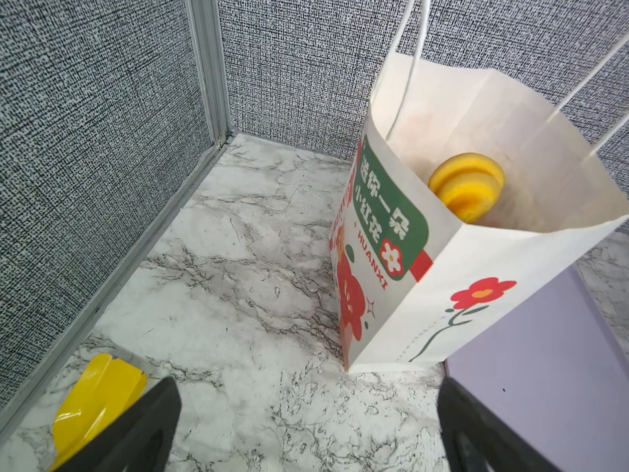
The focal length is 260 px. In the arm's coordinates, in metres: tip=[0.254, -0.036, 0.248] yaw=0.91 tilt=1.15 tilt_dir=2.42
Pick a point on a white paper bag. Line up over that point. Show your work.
White paper bag: pixel (432, 276)
Where the gripper would land: (275, 439)
Gap right in the image ≈ 0.084 m
Gap up in the image ≈ 0.065 m
Image right, in the arm's axes = (cos(yaw), sin(yaw)) = (cos(0.91), sin(0.91)) = (0.614, 0.790)
Image up, in the arm's axes = (-sin(yaw), cos(yaw)) = (-0.790, 0.614)
Move = gap right × image right + gap up × image up = 0.084 × (0.614, 0.790) + 0.065 × (-0.790, 0.614) = (0.000, 0.106) m
Target = tip + move = (0.254, -0.036) + (0.000, 0.106) = (0.254, 0.070) m
Distance to move = √(0.000² + 0.106²) = 0.106 m
Lined up already (within 0.02 m)? 0.106 ≥ 0.02, so no
